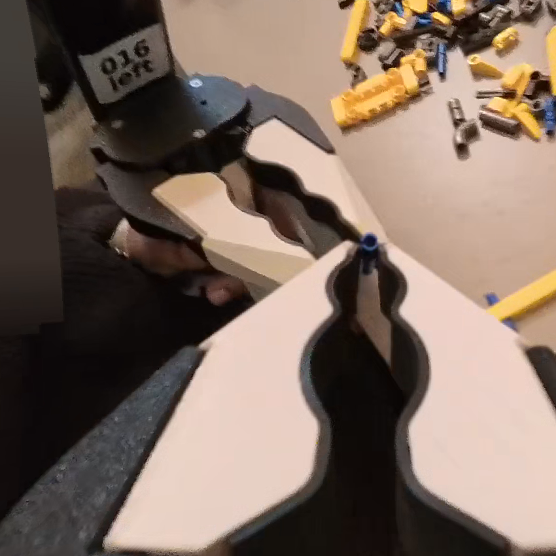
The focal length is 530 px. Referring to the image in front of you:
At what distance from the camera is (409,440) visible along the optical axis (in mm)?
75

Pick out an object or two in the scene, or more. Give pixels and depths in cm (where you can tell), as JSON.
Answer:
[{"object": "blue pin", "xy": [366, 250]}, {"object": "yellow beam", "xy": [546, 286], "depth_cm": 22.8}]

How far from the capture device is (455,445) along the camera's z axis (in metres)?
0.072

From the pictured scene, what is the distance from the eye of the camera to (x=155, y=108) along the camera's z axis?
27.0 centimetres

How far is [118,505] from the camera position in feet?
0.237

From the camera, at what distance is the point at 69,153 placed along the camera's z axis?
3.487ft

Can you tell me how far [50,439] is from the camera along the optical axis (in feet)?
0.855

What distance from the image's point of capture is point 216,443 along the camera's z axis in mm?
79
